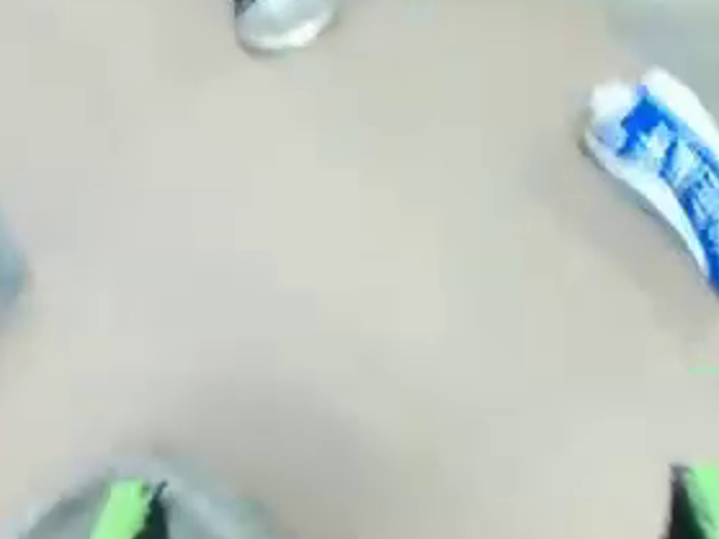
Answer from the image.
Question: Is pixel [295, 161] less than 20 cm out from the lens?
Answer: no

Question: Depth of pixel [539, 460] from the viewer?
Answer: ~42.5 cm

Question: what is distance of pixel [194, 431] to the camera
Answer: ~40.8 cm

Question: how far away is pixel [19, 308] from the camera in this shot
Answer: ~40.7 cm

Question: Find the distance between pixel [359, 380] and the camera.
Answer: ~42.2 cm

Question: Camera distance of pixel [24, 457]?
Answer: ~39.6 cm

